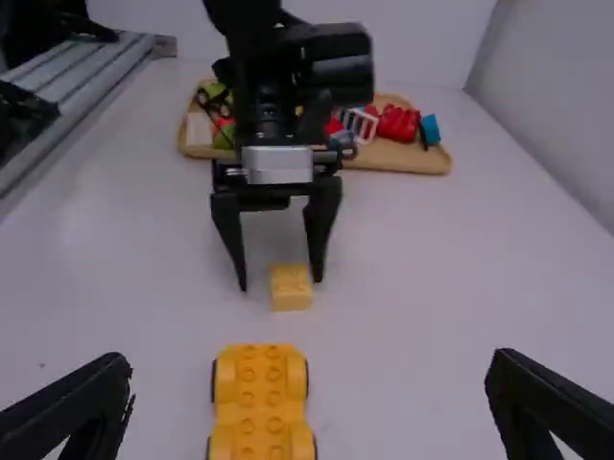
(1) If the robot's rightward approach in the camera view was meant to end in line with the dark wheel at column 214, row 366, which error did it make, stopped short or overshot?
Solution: Overshot
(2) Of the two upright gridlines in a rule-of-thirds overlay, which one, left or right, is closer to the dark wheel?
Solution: Left
